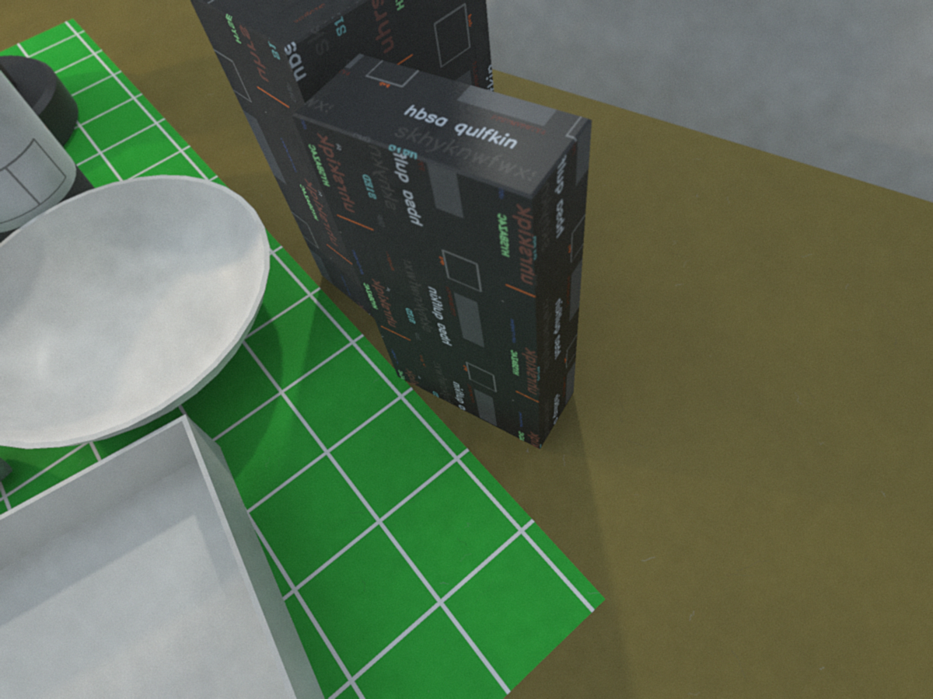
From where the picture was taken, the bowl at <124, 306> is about 382 mm away.
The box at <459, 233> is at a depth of 198 mm.
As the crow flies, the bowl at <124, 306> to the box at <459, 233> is 279 mm.
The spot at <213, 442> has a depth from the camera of 318 mm.
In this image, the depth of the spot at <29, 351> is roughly 360 mm.
